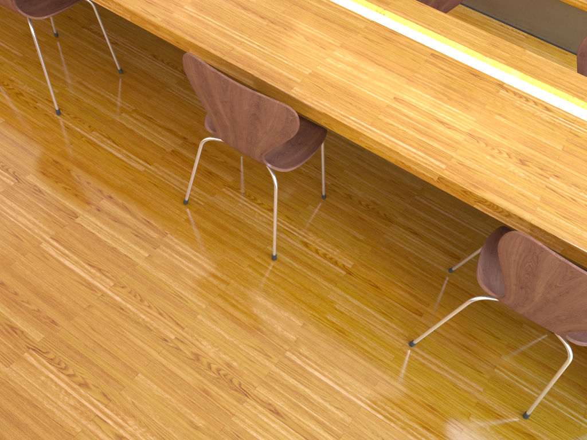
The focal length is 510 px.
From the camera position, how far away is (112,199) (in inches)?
75.3

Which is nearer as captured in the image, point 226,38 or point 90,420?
point 90,420

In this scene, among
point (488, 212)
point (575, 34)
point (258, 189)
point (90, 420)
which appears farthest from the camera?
point (575, 34)

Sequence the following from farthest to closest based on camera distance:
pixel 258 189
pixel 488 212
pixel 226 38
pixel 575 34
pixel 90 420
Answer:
pixel 575 34
pixel 258 189
pixel 226 38
pixel 90 420
pixel 488 212

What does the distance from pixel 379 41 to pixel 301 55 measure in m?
0.29

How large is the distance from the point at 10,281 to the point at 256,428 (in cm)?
93

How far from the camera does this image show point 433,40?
178 cm

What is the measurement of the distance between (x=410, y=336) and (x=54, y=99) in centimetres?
167

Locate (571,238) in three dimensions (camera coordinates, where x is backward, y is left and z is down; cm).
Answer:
(-129, -71, 5)

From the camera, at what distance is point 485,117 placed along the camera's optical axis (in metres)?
1.53

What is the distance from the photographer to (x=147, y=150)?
2077 millimetres

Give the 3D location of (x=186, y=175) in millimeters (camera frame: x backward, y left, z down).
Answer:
(-2027, 429, -179)

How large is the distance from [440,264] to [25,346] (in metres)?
1.44

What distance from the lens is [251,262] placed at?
1.83 meters

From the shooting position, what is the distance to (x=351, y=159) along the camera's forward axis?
7.22ft

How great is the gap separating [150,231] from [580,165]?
141 cm

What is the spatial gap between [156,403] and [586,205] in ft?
4.37

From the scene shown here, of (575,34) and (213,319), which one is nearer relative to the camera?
(213,319)

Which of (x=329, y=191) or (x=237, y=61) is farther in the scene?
(x=329, y=191)

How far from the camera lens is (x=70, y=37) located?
244cm

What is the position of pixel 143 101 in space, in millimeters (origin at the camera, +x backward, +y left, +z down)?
(-2241, 663, -522)

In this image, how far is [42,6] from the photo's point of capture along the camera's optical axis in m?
1.94

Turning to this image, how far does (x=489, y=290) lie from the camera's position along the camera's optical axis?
1.41 m
